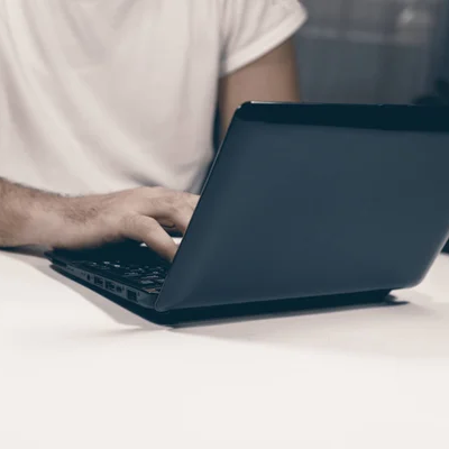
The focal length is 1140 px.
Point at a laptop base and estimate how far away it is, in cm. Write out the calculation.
Location: (244, 309)
Opposite edges: (52, 265), (402, 302)
Size in pixels = sqrt((402 - 52)^2 + (302 - 265)^2) = 352 px
Real size: about 28.7 cm
Distance = focal length * real size / size in pixels = 1140 * 28.7 / 352 = 92.9 cm
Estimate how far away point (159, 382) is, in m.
0.769
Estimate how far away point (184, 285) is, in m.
0.844
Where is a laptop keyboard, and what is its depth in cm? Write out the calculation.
Location: (122, 266)
Opposite edges: (57, 252), (166, 274)
Size in pixels = sqrt((166 - 57)^2 + (274 - 252)^2) = 111 px
Real size: about 9.4 cm
Distance = focal length * real size / size in pixels = 1140 * 9.4 / 111 = 96.5 cm
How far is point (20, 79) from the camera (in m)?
1.446
